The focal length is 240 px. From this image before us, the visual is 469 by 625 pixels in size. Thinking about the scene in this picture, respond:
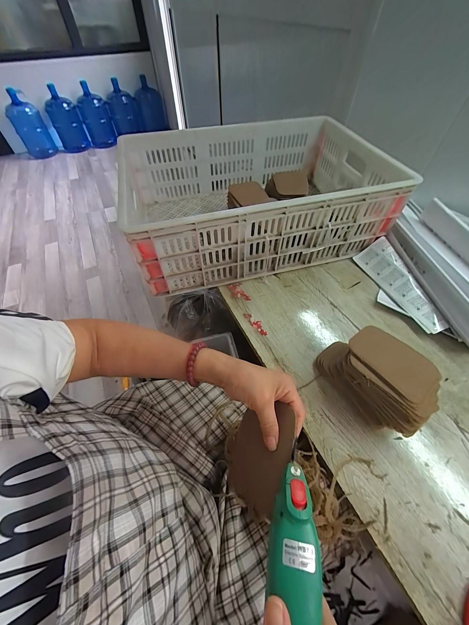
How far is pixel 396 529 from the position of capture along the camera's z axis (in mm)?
316

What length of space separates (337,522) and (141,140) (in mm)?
893

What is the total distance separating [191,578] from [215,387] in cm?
26.4

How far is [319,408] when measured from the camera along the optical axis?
1.334ft

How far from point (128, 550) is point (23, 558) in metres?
0.057

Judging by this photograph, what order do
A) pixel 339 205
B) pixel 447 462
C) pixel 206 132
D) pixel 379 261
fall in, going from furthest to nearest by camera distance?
pixel 206 132, pixel 379 261, pixel 339 205, pixel 447 462

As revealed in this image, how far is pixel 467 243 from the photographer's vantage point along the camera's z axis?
0.506 meters

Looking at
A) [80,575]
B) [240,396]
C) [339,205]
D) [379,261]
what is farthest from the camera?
[379,261]

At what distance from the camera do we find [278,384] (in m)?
0.288

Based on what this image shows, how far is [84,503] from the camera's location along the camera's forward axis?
0.459 ft

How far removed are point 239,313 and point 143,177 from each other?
532mm

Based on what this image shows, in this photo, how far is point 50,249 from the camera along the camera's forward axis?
1.640 metres

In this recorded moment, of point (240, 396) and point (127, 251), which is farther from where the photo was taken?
point (127, 251)

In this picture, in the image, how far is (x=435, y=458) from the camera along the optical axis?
0.365 meters

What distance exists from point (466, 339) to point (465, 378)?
74 mm

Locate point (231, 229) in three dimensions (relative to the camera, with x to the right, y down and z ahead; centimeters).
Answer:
(-0.5, -15.9, 45.8)

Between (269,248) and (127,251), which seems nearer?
(269,248)

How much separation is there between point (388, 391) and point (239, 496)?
0.872 feet

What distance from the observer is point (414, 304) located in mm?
510

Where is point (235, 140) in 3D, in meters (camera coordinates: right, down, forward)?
(0.004, -0.513, 0.716)

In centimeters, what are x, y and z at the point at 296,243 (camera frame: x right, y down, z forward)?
(14.2, -15.8, 54.7)

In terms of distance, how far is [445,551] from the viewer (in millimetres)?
304

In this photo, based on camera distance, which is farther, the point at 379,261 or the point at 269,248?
the point at 379,261
